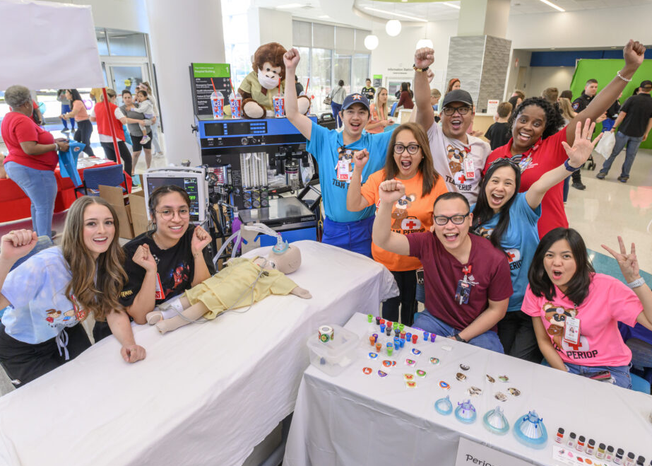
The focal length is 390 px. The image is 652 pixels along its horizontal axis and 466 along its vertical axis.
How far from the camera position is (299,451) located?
62.9 inches

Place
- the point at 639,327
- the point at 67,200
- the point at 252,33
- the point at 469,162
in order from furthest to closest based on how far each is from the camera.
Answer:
the point at 252,33 → the point at 67,200 → the point at 469,162 → the point at 639,327

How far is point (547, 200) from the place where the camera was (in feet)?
7.48

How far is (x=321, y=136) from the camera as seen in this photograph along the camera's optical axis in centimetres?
269

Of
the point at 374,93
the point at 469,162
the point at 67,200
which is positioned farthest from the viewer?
the point at 374,93

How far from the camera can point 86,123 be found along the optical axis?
7260 millimetres

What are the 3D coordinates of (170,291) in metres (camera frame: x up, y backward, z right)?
(-0.29, -1.96, -0.78)

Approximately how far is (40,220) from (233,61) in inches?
471

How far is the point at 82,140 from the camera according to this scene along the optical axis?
7.28 m

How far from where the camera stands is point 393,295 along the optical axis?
242 centimetres

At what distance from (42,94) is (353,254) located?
39.7 ft

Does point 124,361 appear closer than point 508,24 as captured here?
Yes

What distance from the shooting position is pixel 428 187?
2.20 meters

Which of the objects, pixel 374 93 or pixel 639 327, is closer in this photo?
pixel 639 327

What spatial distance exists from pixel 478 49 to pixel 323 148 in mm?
8621

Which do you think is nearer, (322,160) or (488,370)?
(488,370)

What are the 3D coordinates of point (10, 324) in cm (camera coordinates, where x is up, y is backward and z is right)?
(-37, -158, -127)

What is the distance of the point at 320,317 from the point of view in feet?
6.18

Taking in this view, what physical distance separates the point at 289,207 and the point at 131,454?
8.13 feet

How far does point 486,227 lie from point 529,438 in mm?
1112

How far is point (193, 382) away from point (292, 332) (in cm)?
47

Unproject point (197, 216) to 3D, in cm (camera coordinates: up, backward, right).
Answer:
(11, -258, -84)

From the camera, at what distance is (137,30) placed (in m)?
9.61
